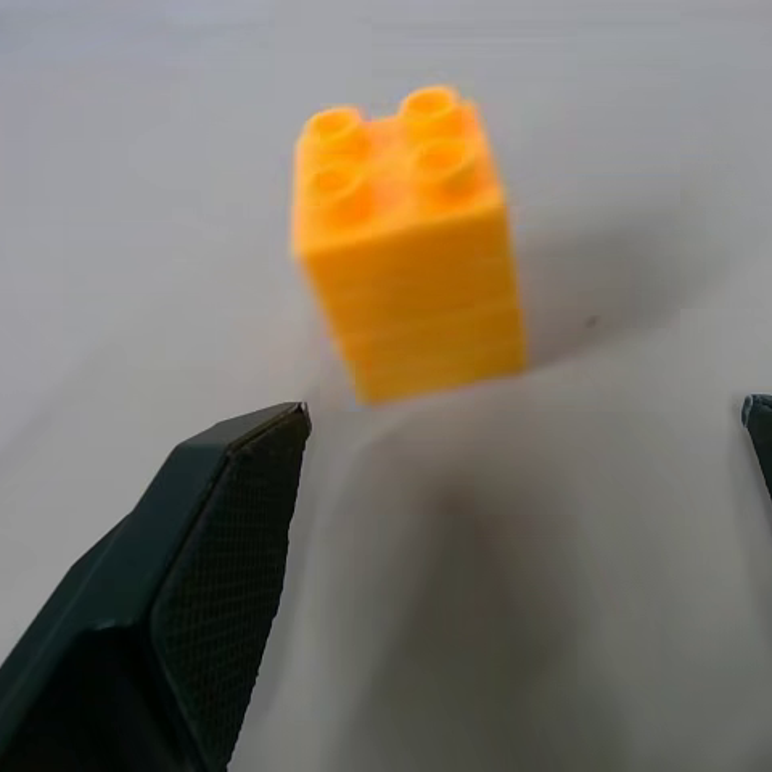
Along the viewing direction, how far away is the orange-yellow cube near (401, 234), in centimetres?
9.1 cm
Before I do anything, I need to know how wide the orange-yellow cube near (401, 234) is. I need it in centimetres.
3.1 cm
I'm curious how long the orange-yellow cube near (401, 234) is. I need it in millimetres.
49 mm
